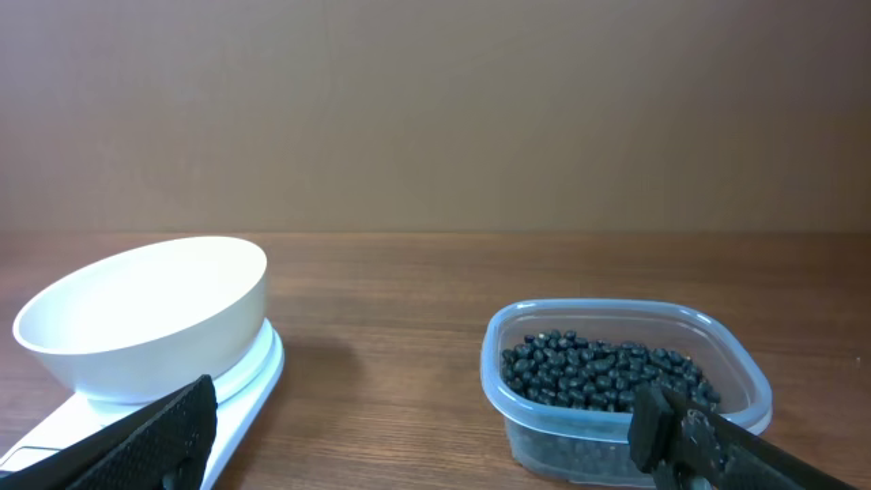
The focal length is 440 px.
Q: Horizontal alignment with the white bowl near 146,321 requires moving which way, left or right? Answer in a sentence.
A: Horizontally, the white bowl near 146,321 is offset from the gripper to the left.
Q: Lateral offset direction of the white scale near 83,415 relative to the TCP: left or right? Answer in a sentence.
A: From the hand's current position, the white scale near 83,415 is to the left.
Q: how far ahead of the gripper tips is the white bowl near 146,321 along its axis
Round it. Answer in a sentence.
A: The forward offset of the white bowl near 146,321 from the gripper's fingertips along the approach axis is 25 cm.
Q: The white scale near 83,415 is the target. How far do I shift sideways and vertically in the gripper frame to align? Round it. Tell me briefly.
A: It's 26 cm to the left and 18 cm down.
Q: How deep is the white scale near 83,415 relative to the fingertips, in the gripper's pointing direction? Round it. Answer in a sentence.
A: Only counting the approach direction, the white scale near 83,415 is forward of the fingertip plane by 17 cm.
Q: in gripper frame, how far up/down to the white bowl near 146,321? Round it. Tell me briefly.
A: It's 15 cm down in the gripper's frame.
